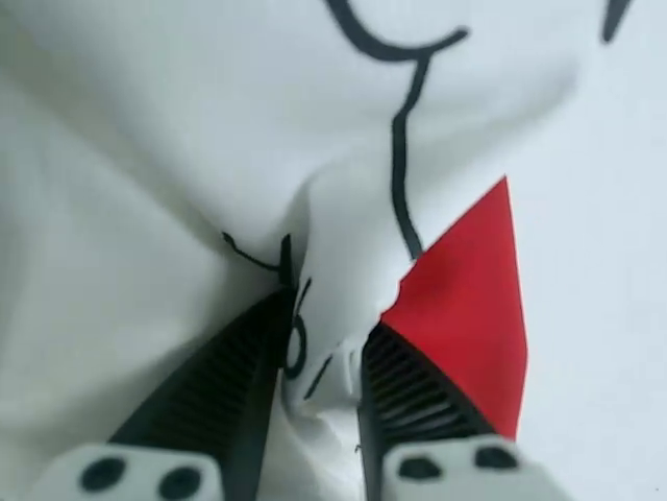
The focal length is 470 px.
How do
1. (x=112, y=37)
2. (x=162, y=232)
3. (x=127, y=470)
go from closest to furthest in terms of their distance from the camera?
1. (x=127, y=470)
2. (x=112, y=37)
3. (x=162, y=232)

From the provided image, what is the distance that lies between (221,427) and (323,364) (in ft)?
0.123

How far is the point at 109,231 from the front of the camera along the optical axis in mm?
125

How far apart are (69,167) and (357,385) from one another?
0.296 feet

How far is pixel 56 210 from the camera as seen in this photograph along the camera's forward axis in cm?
11.9

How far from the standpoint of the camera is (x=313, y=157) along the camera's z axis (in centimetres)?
12.5

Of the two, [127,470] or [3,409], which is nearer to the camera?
[127,470]

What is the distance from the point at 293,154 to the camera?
0.406ft

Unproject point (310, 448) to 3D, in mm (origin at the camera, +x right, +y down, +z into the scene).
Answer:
(-10, 57, 137)

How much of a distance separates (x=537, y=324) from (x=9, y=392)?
0.183 m

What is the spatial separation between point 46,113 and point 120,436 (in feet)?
0.261

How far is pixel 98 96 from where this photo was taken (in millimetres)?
112

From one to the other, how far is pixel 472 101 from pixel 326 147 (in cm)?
4.2

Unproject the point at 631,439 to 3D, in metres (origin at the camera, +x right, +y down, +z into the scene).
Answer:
(0.139, 0.091, 0.228)

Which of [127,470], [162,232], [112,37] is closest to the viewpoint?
[127,470]

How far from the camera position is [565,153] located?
18.5cm

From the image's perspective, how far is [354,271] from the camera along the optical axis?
0.403 feet

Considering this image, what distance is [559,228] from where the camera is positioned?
192 millimetres

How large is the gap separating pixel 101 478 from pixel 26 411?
6.6cm

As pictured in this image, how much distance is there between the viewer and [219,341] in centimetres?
11.3

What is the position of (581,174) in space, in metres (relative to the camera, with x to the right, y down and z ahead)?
(0.096, -0.031, 0.191)

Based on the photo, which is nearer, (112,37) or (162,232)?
(112,37)
